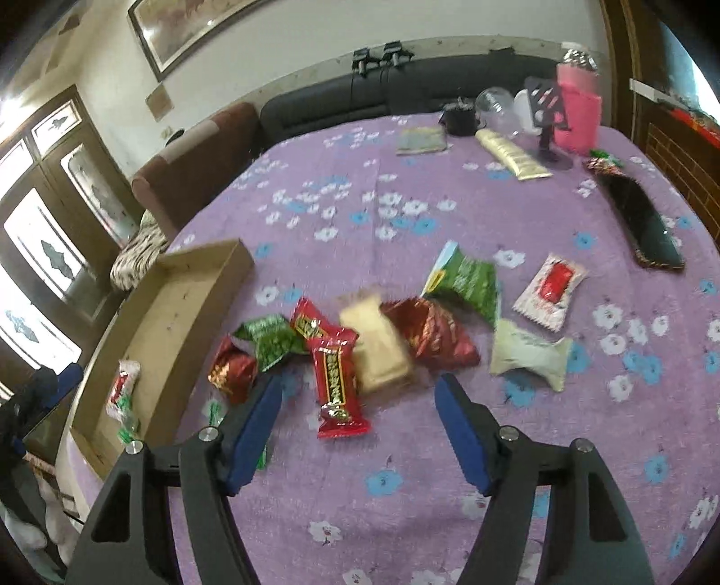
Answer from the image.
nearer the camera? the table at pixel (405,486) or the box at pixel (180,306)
The table.
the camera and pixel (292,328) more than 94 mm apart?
Yes.
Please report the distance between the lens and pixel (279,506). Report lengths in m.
0.138 m.
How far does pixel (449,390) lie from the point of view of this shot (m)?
0.097 m.
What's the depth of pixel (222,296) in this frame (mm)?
259 mm.
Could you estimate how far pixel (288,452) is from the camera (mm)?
163 mm.
